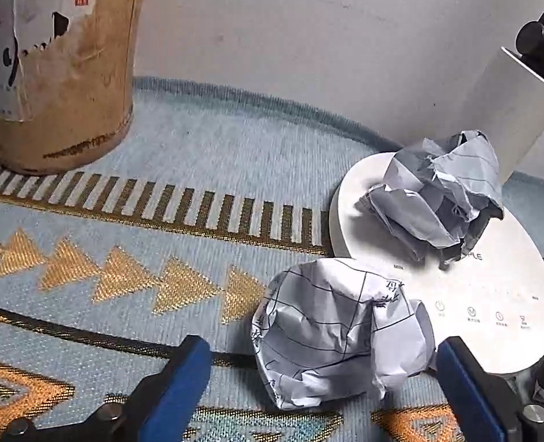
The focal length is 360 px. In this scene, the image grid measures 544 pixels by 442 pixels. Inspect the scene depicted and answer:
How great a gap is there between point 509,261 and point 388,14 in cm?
17.3

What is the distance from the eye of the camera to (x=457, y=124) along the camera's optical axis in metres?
0.175

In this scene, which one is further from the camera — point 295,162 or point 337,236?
point 295,162

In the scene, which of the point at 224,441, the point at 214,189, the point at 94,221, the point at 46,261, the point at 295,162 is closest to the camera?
the point at 224,441

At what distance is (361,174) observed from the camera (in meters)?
0.197

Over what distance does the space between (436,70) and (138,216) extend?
0.685 ft

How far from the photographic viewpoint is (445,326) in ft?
0.454

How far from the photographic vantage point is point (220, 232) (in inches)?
6.58

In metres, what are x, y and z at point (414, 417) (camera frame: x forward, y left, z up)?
(0.122, -0.058, -0.082)

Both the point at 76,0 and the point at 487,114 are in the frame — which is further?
the point at 487,114

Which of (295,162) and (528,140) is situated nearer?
(528,140)

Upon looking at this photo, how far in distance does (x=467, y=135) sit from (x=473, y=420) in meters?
0.130

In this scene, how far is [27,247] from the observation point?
13.5cm

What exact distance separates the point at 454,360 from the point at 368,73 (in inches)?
7.59

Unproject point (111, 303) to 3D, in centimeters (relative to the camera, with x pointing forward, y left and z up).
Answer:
(13.0, 6.6, -3.2)

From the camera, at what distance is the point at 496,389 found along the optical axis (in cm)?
7.0

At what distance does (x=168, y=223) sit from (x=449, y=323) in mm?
138

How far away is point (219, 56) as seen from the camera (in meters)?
0.214

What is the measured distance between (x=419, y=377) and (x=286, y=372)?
0.068m

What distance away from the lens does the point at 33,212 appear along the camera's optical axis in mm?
148

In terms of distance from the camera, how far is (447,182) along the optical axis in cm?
12.8

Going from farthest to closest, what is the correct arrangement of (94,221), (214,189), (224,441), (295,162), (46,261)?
(295,162) > (214,189) > (94,221) > (46,261) > (224,441)

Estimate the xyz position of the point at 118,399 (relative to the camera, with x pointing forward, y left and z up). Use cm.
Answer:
(10.6, 5.7, -6.1)
